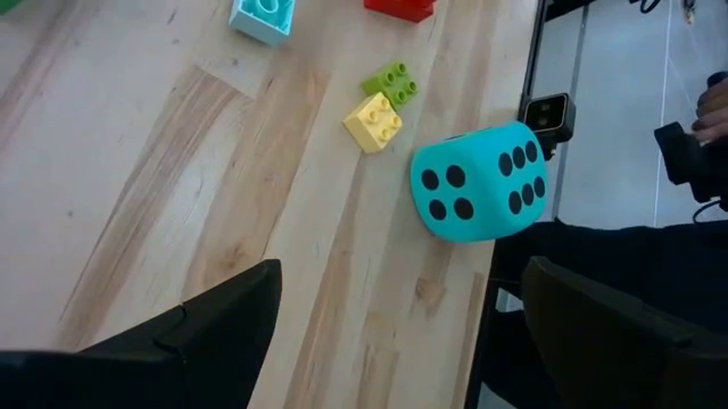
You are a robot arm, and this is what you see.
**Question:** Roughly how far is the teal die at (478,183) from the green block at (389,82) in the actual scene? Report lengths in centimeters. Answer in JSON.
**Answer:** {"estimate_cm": 9.9}

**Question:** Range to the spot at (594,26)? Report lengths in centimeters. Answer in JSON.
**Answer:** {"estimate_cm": 268.7}

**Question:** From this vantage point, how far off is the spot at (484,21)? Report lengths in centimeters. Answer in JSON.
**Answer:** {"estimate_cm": 39.3}

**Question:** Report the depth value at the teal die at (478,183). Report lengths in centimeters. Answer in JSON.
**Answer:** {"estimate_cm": 25.9}

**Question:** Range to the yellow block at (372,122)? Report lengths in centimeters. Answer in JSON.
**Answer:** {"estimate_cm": 26.4}

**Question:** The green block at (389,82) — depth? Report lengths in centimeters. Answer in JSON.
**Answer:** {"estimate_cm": 27.5}

